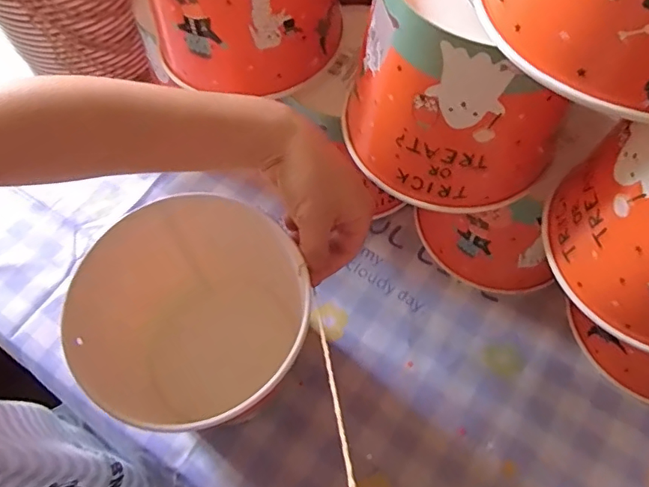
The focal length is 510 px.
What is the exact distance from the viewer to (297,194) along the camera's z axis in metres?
0.330

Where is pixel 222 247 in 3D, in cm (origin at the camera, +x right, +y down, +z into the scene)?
(-8.1, 0.3, 40.8)

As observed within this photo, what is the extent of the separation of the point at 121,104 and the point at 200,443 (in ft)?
0.919

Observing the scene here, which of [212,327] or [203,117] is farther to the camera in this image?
[212,327]

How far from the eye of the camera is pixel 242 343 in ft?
1.395

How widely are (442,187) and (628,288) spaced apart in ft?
0.410

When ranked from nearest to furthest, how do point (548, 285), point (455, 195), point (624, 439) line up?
point (455, 195), point (624, 439), point (548, 285)

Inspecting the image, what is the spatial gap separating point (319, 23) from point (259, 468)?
0.354 meters

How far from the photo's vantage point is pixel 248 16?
35.0cm

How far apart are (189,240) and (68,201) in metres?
0.215

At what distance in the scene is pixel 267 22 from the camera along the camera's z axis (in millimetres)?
357

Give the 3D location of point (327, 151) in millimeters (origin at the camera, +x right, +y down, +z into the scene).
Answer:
(2, -60, 334)

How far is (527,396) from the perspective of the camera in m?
0.435

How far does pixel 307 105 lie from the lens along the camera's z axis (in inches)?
16.36

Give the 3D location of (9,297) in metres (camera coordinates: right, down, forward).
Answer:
(-0.301, 0.052, 0.487)

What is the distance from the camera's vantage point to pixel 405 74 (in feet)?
0.950

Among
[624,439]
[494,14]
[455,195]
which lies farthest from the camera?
[624,439]

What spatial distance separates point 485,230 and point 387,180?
0.355 feet

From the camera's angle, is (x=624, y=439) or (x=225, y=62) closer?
(x=225, y=62)

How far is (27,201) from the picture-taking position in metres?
0.534

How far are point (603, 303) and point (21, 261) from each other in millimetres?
508

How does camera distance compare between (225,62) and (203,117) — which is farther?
(225,62)

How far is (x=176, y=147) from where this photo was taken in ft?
1.055
